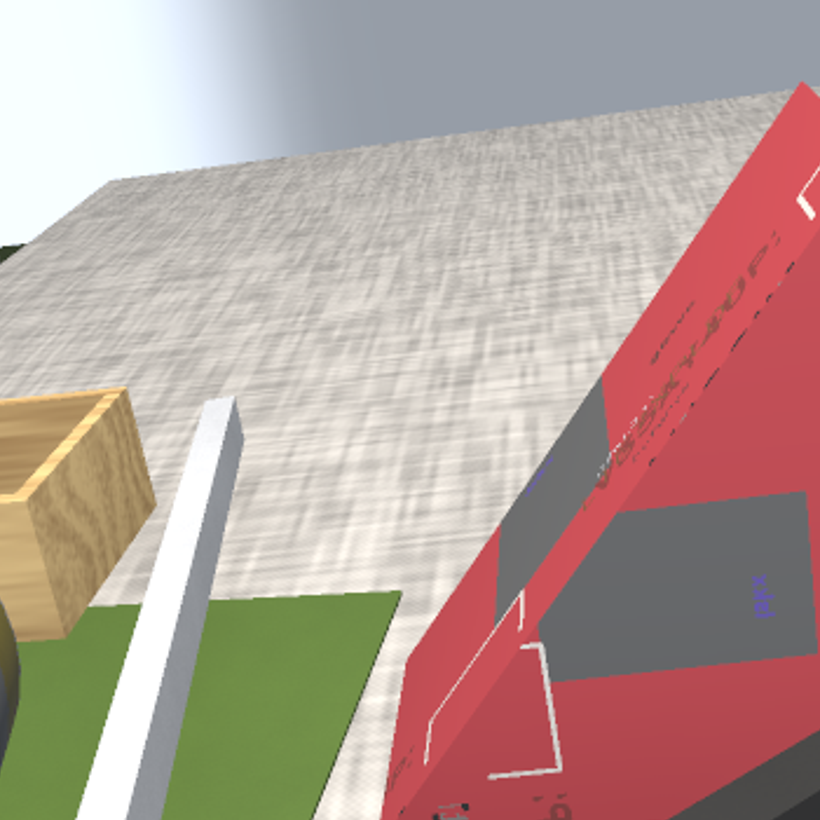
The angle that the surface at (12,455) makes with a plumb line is 0 degrees.
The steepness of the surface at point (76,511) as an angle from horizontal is 90 degrees.
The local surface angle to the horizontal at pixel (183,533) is 1 degree.
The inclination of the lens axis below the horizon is 22 degrees.
